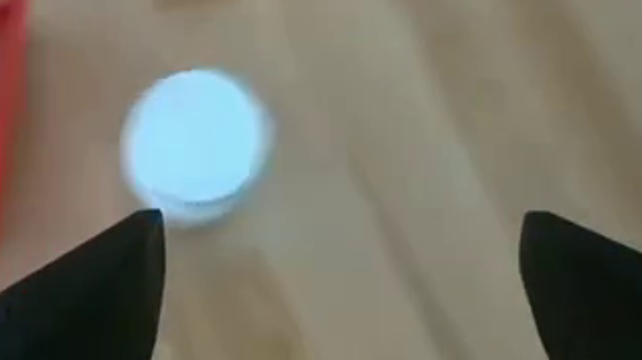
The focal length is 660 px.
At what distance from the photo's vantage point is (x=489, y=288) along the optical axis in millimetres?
260

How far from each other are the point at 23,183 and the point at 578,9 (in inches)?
9.40

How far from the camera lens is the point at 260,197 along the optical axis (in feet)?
0.799

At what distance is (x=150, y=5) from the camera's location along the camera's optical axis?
0.799ft

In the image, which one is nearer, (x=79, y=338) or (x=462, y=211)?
(x=79, y=338)

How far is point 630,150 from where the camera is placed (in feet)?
0.933

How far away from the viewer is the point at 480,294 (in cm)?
26.0

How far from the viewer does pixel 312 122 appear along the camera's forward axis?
25.2 centimetres

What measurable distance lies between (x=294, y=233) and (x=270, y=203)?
14 mm

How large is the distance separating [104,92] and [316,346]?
0.395ft

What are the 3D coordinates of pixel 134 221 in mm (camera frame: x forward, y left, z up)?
(100, 29, -6)

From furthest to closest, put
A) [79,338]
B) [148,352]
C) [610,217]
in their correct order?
1. [610,217]
2. [148,352]
3. [79,338]

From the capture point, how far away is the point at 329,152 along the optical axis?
25.2 centimetres

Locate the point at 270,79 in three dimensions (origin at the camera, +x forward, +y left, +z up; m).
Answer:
(0.251, 0.020, 0.039)

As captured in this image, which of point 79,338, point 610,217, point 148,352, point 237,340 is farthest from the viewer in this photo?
point 610,217

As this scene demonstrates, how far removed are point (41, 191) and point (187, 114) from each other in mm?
86

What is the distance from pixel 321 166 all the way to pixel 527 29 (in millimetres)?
111

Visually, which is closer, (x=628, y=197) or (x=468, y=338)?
(x=468, y=338)

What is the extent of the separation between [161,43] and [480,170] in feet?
0.444

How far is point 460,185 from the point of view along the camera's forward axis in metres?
0.264

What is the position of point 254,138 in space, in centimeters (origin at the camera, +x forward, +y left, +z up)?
(17.4, 1.8, 1.1)

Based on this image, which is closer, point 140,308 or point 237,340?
point 140,308

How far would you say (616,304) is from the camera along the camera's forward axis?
83 millimetres
